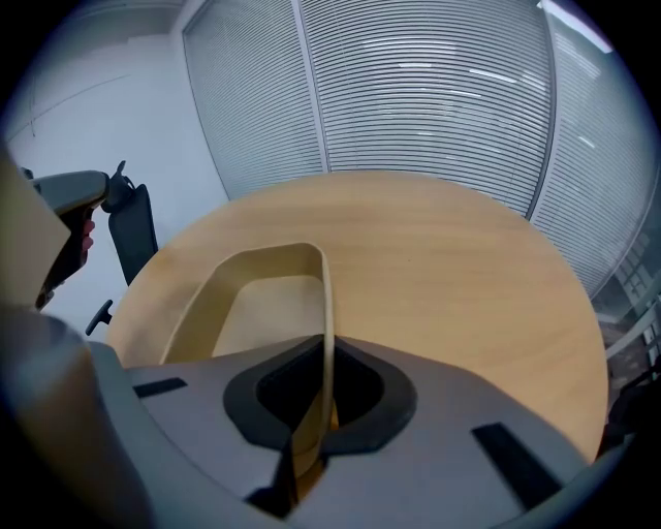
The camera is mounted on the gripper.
### is pixel 228,208 nearer to camera compared to pixel 327,224
Return a boolean.
false

### Checking: how far is pixel 440,176 from my camera right now? Answer in a sentence.
It's about 56.4 cm away.

### Pixel 440,176 from pixel 343,147, distance? Answer in a sentence.
It's about 47.5 cm.

### Quick one: depth of pixel 343,147? Tell me briefly.
66.4 cm or so.

### Estimate depth: pixel 378,299. Tell me briefly.
Looks like 13.6 cm.

### Give me the range from the camera to pixel 376,130. Answer in a sentence.
I'd estimate 55.6 cm.

### Tell me the distance from the viewpoint to pixel 253,234. Answer in a sentence.
Its depth is about 28.0 cm.

### Taking depth into account, what's the distance between pixel 327,224 and pixel 253,234? Tell me briefly.
About 14.5 cm apart.

